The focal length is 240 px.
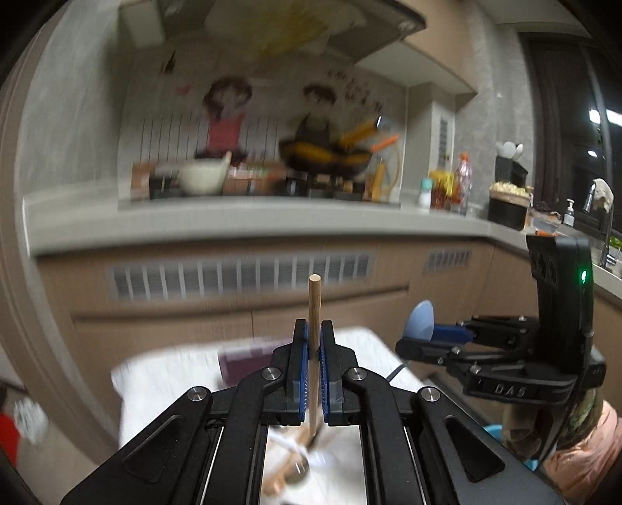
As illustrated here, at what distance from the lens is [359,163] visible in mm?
649

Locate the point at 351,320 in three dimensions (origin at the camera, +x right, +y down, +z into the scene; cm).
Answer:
(10.0, 14.8, 60.1)

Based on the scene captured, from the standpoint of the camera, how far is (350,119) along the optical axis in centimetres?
97.6

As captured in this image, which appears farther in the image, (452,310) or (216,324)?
(452,310)

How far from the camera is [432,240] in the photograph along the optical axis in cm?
62.8

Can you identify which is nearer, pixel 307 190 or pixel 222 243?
pixel 222 243

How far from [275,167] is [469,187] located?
0.88 metres

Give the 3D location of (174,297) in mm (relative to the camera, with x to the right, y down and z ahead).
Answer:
(-268, 68, 407)

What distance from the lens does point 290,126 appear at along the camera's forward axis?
896 mm

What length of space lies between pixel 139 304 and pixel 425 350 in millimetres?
483

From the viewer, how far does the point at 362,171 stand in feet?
2.30

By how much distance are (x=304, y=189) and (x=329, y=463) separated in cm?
64.4

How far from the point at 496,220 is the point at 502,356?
90.6cm

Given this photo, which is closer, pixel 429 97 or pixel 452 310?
pixel 452 310

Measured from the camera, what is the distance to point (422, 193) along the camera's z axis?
0.90 m

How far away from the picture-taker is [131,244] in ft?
1.12

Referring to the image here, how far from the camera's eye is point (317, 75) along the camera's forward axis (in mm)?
837
